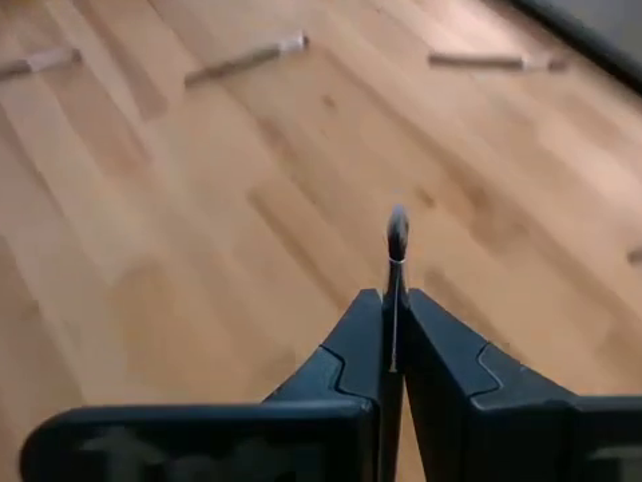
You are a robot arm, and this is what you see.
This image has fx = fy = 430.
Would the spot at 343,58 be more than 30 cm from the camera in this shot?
yes

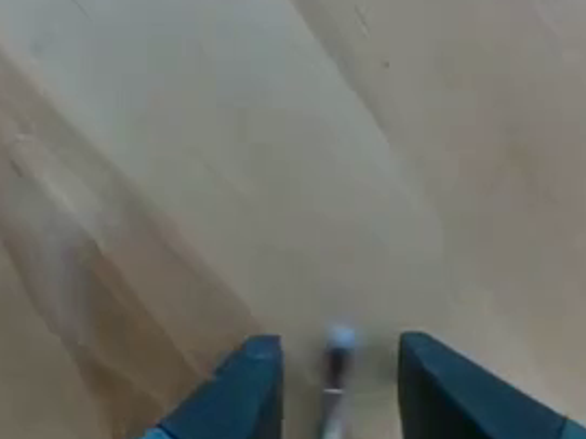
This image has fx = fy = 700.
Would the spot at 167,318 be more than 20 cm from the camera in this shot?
no

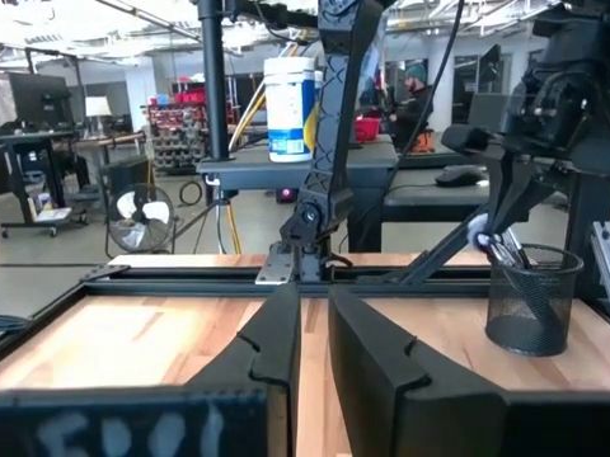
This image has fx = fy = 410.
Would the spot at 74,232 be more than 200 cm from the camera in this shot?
yes

